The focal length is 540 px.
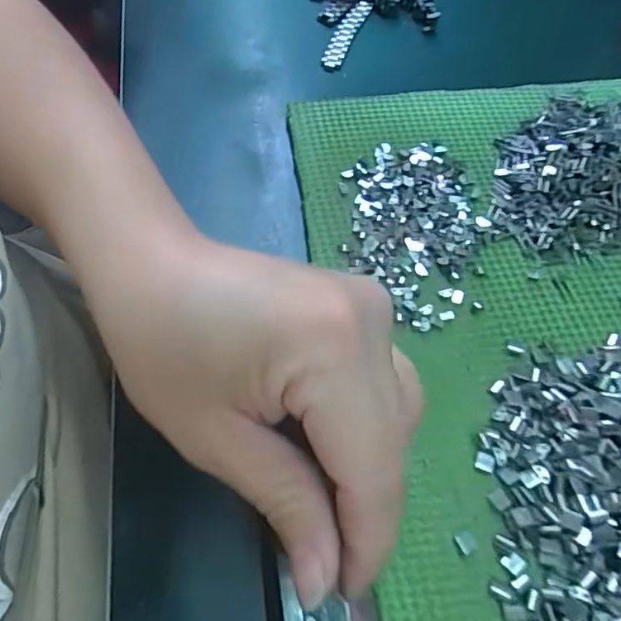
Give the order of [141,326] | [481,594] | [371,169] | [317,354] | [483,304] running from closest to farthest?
[317,354] → [141,326] → [481,594] → [483,304] → [371,169]

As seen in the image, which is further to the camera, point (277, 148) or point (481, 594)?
point (277, 148)

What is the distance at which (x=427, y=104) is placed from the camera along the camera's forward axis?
0.314 m

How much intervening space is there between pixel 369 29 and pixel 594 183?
17.7 cm

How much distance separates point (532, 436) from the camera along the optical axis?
9.01 inches

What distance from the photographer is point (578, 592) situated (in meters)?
0.207

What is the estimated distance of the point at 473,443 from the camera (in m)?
0.229

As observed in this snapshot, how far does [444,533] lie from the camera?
0.215 meters

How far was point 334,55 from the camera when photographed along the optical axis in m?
0.340

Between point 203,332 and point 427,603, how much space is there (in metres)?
0.131

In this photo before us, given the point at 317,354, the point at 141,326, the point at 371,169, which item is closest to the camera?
the point at 317,354

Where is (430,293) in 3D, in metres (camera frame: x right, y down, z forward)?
(0.054, -0.009, 0.258)

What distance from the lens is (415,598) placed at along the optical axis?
0.205 meters

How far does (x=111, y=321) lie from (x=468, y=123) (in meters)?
0.236

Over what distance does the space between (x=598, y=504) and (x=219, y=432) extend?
0.488ft

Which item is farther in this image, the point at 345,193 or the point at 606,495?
the point at 345,193

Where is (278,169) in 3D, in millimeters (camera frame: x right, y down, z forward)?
(-19, -80, 297)

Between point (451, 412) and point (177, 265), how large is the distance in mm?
136

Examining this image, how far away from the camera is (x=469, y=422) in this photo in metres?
0.233

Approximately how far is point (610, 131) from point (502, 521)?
0.202m

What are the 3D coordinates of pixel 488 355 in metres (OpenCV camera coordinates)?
(0.075, 0.018, 0.248)

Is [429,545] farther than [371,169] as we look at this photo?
No

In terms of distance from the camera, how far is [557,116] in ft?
0.994
